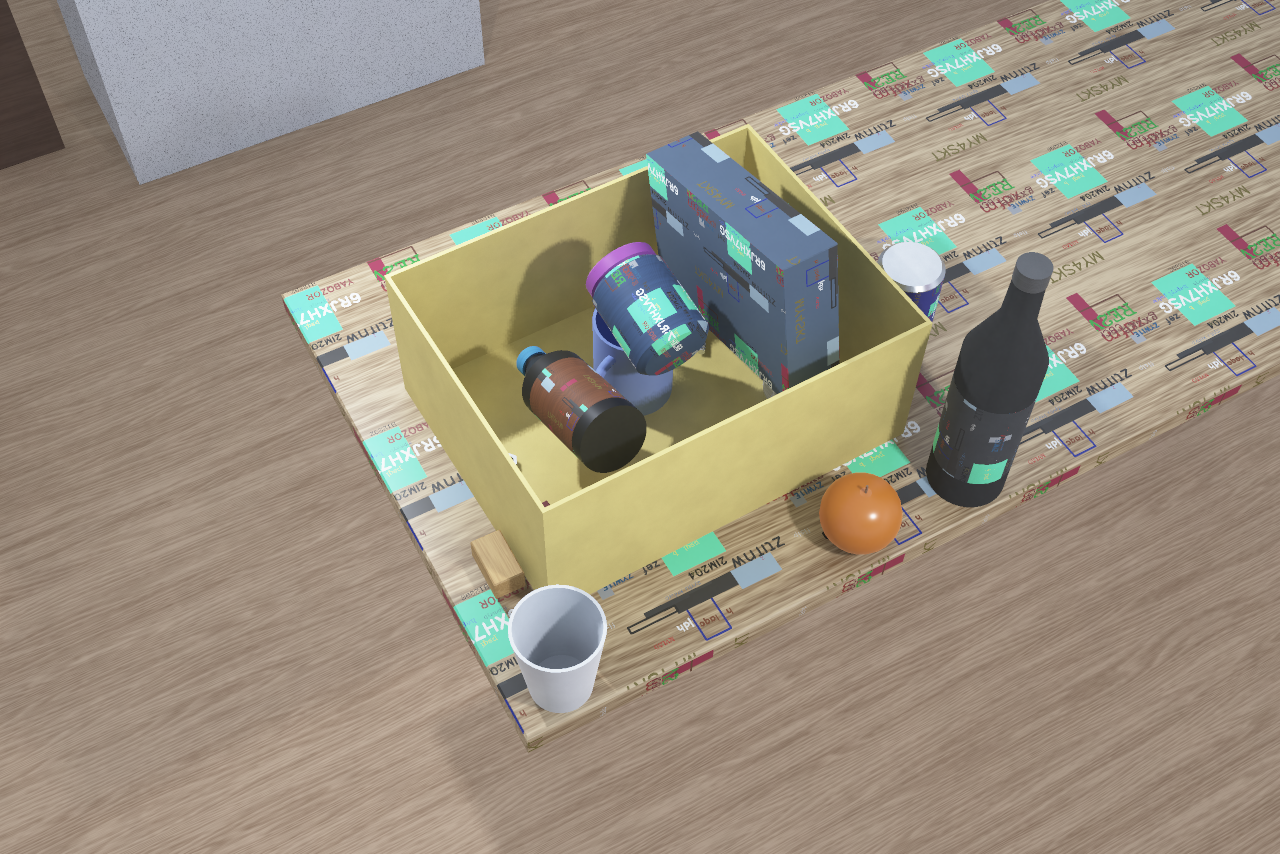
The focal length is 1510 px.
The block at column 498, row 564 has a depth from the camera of one hundred thirty-seven centimetres.
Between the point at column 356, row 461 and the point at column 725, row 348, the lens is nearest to the point at column 725, row 348.
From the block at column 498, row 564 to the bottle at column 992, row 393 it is forty-six centimetres.
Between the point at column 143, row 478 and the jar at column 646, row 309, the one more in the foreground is the jar at column 646, row 309.
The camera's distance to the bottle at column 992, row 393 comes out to one hundred thirty-one centimetres.
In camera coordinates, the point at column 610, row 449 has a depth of one hundred thirty-four centimetres.
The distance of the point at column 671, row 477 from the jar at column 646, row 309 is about sixteen centimetres.
